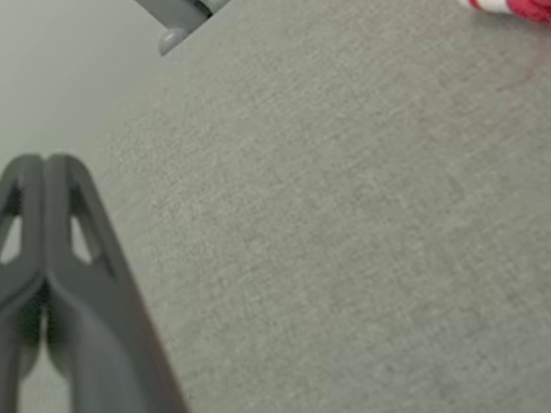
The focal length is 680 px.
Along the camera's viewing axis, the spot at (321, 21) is 33 centimetres out.
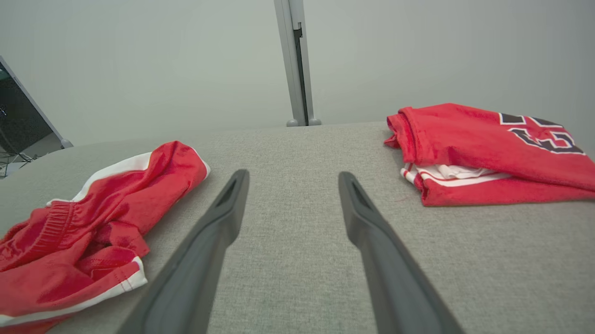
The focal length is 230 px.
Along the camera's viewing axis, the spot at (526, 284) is 16 centimetres out.
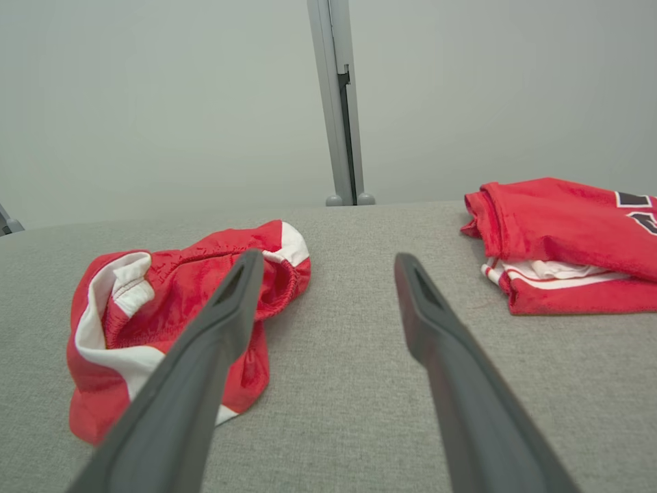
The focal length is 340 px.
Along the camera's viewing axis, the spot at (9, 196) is 93 centimetres out.
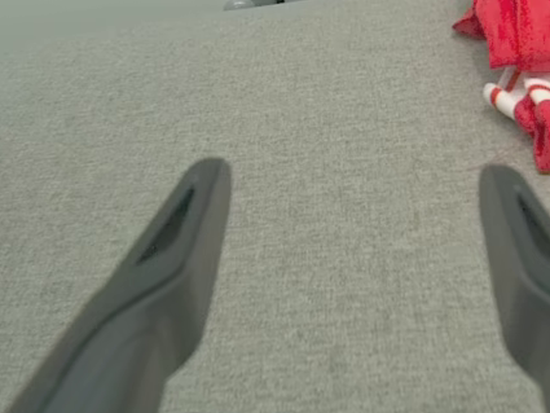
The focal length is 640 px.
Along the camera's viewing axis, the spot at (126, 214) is 26 centimetres out.
